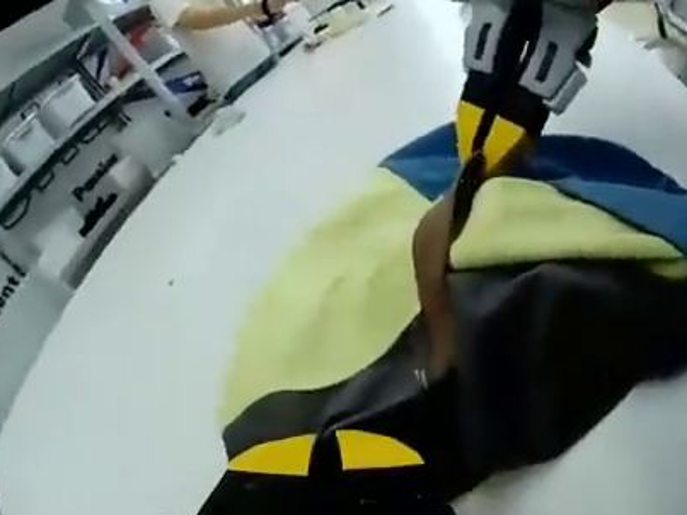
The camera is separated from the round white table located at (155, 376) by 292 millimeters.
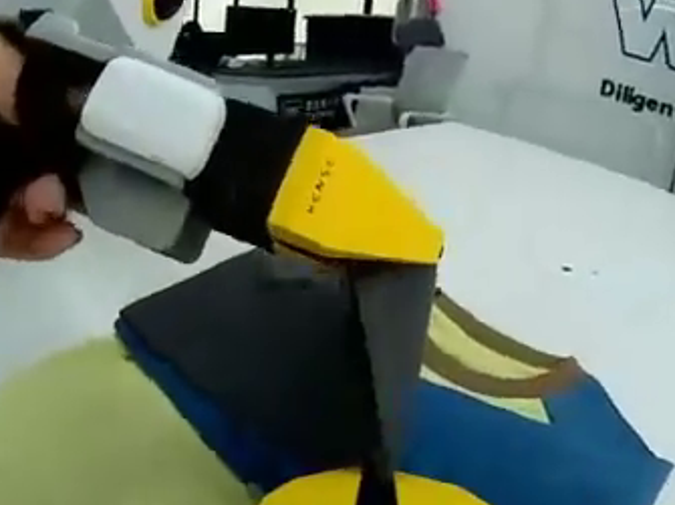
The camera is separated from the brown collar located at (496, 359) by 257 millimeters.
